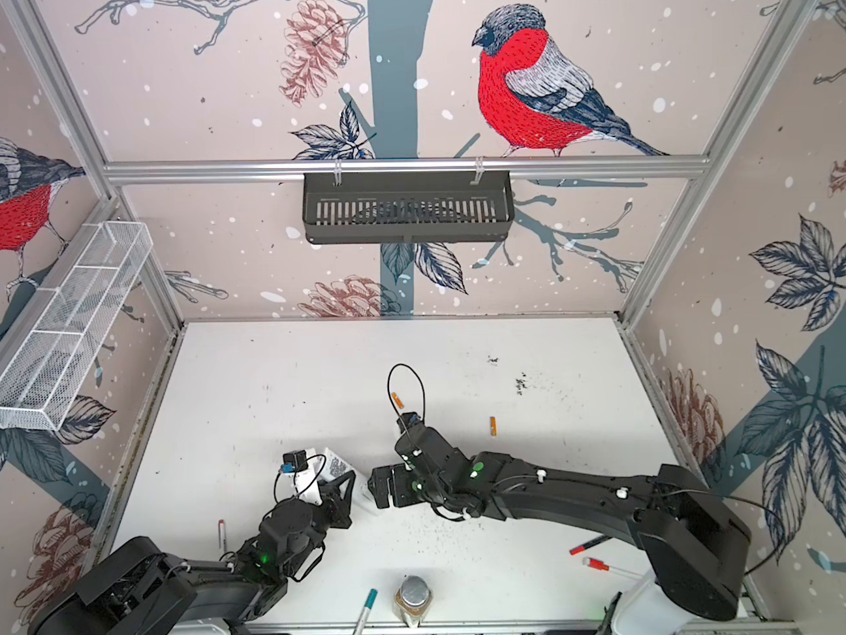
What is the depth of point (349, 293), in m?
1.250
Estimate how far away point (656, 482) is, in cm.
48.7
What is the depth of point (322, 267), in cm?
118.5
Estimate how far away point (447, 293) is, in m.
1.247
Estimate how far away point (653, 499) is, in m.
0.482
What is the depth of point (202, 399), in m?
1.101
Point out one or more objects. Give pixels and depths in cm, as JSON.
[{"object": "silver metal binder clip", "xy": [414, 595], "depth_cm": 70.7}]
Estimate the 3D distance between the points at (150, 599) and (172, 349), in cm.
90.8
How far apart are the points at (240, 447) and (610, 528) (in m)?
0.742
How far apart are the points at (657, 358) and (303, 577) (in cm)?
96.4
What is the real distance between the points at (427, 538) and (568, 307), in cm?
74.8
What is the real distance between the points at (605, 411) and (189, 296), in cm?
106.2
